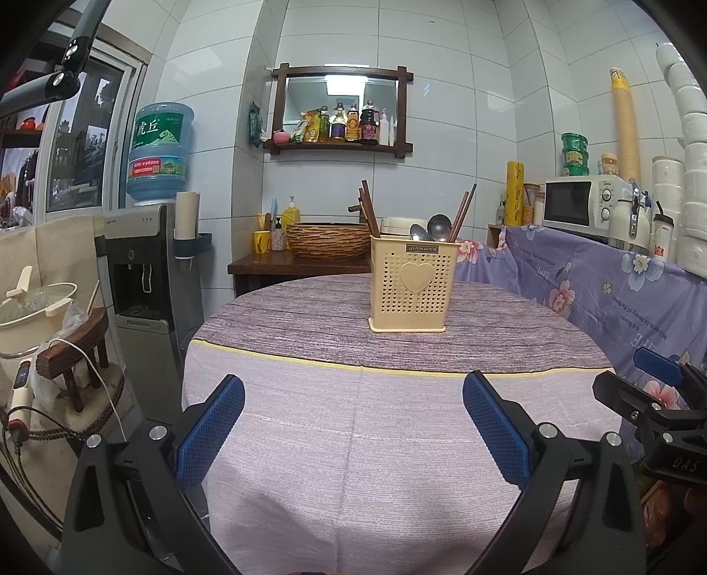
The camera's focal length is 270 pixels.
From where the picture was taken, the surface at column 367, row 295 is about 64 cm away.
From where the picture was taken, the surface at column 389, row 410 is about 26 cm away.
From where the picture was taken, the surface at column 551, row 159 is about 99 cm away.
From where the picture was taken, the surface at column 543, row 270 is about 92 cm away.
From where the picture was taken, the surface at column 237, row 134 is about 90 cm away.
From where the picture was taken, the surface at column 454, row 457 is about 20 cm away.
